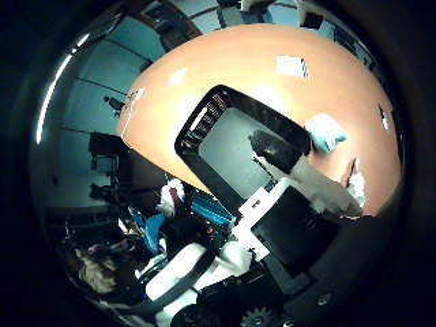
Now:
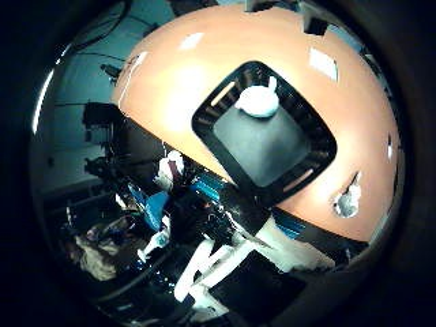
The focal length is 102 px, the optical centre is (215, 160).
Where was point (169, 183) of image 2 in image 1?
[171, 210]
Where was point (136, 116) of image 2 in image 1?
[138, 147]
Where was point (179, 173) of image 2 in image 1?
[180, 200]
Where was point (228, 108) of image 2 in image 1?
[208, 130]
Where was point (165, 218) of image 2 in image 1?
[162, 241]
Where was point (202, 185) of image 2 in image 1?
[195, 206]
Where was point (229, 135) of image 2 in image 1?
[213, 154]
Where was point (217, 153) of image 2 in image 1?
[198, 170]
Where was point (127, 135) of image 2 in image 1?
[131, 166]
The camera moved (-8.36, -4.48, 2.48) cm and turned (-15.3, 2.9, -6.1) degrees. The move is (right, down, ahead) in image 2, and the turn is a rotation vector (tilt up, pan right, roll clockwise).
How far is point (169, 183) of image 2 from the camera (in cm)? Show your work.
Match in image 1: (171, 210)
Lens distortion: too large to triangulate
Depth ~ 116.5 cm
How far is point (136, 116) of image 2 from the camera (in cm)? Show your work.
Match in image 1: (138, 147)
Lens distortion: too large to triangulate
Depth ~ 69.9 cm
